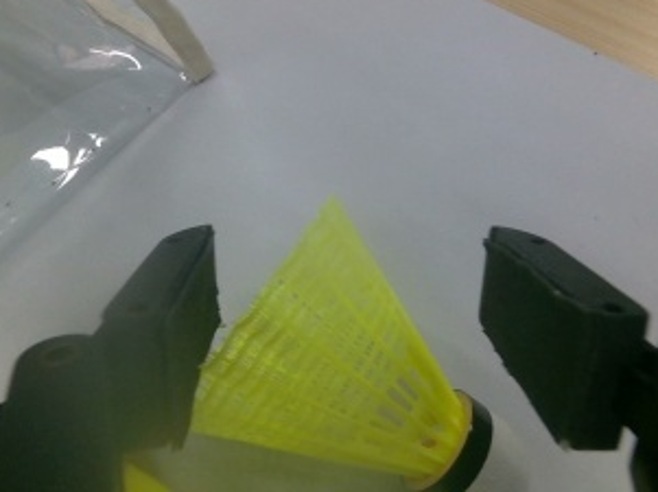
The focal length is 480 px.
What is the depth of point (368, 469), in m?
0.105
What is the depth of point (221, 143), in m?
0.175
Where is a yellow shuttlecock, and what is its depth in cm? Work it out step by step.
Location: (326, 388)
Edges: (254, 306), (458, 460)
Size in pixels = sqrt((458 - 254)^2 + (460 - 306)^2) = 256 px
Real size: about 6.4 cm
Depth = focal length * real size / size in pixels = 480 * 6.4 / 256 = 12.0 cm
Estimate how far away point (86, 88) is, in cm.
18.6
